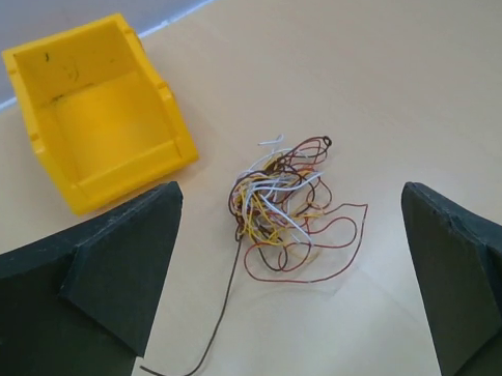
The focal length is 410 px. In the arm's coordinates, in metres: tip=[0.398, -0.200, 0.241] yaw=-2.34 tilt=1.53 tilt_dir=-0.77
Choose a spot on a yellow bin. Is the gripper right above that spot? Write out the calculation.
Yellow bin: pixel (104, 123)
Where the gripper would land: (298, 329)
Offset right in the picture ≈ -0.216 m
Offset up in the picture ≈ 0.207 m
Picture right, in the arm's axes = (cos(yaw), sin(yaw)) = (cos(-2.34), sin(-2.34)) = (-0.696, -0.718)
Picture up, in the arm's axes = (-sin(yaw), cos(yaw)) = (0.718, -0.696)
Move = offset right × picture right + offset up × picture up = -0.216 × (-0.696, -0.718) + 0.207 × (0.718, -0.696) = (0.299, 0.011) m
New position = tip + move = (0.398, -0.200) + (0.299, 0.011) = (0.697, -0.189) m
Distance to move = √(0.299² + 0.011²) = 0.299 m
Lined up (within 0.02 m)? 0.299 ≥ 0.02, so no
